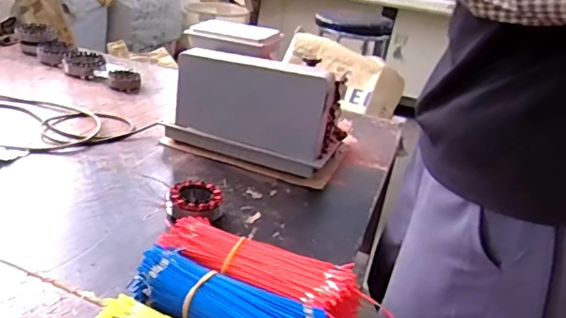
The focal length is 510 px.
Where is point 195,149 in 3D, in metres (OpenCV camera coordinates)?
(-0.177, -0.018, 0.999)

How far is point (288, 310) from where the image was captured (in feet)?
1.890

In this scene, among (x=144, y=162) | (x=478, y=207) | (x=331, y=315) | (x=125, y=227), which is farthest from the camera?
(x=144, y=162)

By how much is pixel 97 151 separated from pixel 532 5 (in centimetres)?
77.4

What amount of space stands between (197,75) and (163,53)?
1129 millimetres

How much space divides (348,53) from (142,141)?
1117mm

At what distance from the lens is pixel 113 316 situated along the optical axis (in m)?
0.520

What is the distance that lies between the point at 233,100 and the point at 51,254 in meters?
0.431

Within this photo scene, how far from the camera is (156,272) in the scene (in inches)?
23.04

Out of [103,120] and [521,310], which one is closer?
[521,310]

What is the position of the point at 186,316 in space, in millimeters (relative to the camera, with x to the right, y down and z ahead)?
(-109, 177, 564)

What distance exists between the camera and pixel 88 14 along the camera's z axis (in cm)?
204.6

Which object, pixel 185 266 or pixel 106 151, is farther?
pixel 106 151

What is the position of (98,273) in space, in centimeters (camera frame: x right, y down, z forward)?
(-24.1, 14.9, 63.9)

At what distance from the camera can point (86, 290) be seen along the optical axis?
60.5 centimetres

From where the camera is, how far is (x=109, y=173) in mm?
882

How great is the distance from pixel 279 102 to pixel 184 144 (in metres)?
0.224

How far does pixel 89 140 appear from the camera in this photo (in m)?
0.974

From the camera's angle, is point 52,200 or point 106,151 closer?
point 52,200

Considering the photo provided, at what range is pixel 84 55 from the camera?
135.7 centimetres

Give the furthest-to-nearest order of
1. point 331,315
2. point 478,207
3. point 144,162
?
point 144,162, point 331,315, point 478,207

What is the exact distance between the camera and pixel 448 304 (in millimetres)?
571

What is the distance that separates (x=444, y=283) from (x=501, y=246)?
0.069 m
